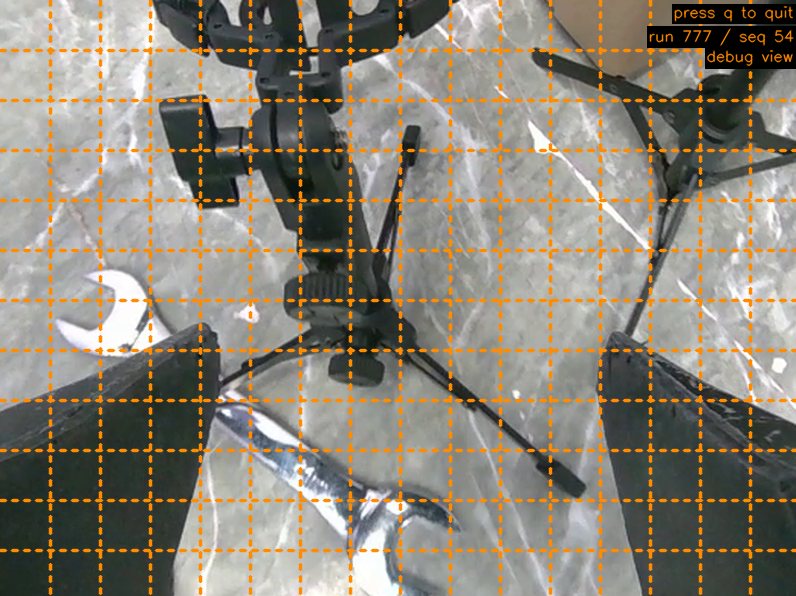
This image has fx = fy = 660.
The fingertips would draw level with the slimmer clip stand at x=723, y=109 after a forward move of 13.8cm.
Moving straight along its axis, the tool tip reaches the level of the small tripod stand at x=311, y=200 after 2.5cm.
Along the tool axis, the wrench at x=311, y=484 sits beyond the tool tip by 2.9cm.
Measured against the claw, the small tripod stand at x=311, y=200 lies left.
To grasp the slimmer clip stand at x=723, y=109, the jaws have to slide right.
